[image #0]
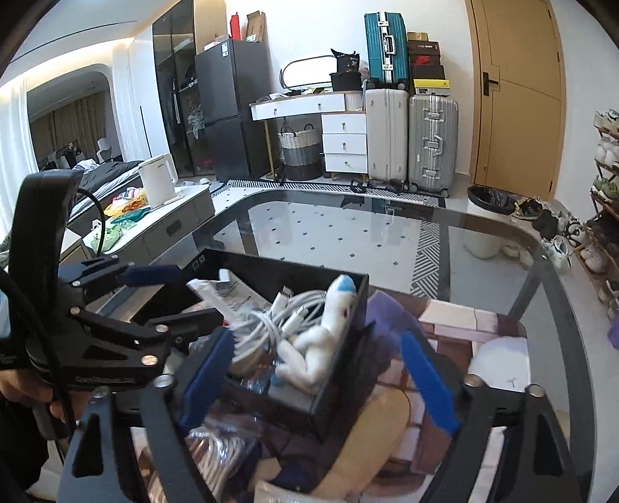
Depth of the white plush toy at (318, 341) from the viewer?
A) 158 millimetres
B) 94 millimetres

A

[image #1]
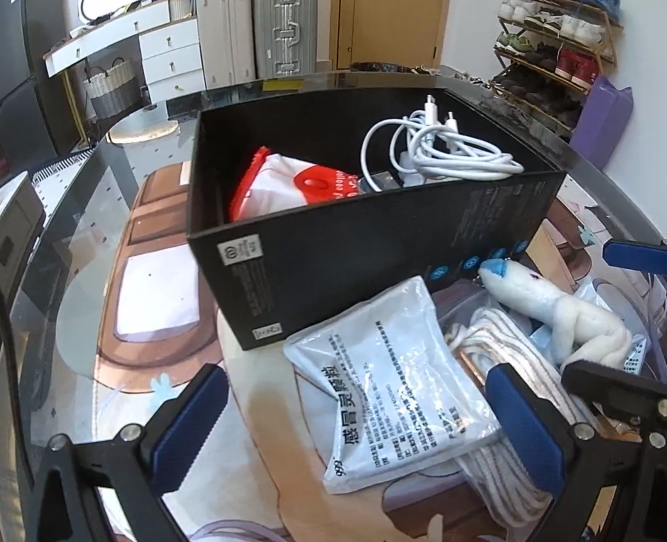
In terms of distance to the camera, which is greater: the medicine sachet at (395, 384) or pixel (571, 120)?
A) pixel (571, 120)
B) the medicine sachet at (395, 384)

A

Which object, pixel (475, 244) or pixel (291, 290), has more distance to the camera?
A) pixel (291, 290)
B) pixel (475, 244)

B

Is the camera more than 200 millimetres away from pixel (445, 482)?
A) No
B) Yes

A

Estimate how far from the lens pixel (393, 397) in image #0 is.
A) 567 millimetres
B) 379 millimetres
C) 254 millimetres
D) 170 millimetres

D

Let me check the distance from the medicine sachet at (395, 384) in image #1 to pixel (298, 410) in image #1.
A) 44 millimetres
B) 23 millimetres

A

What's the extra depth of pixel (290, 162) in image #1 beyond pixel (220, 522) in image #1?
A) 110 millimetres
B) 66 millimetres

B

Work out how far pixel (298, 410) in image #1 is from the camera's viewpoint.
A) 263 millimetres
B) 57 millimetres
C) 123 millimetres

C

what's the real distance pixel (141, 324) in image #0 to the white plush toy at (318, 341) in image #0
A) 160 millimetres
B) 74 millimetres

A

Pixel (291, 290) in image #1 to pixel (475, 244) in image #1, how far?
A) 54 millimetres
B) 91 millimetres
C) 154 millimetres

B

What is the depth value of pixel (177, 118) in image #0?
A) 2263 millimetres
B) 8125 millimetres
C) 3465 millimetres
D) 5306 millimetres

A

